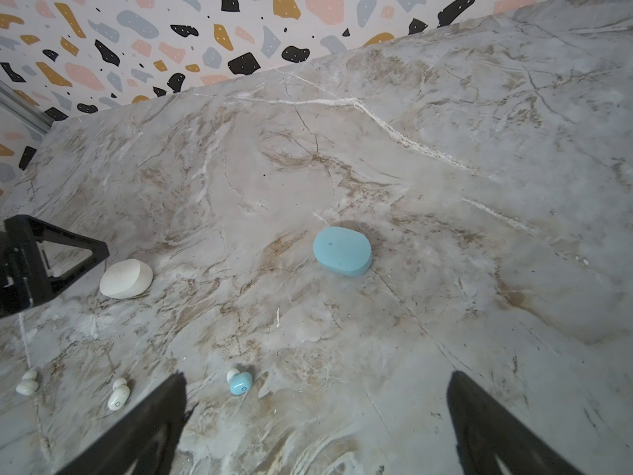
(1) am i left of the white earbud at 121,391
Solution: No
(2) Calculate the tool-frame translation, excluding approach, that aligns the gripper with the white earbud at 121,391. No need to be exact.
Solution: 21cm left, 17cm down
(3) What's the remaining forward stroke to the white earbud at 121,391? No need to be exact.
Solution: Around 12cm
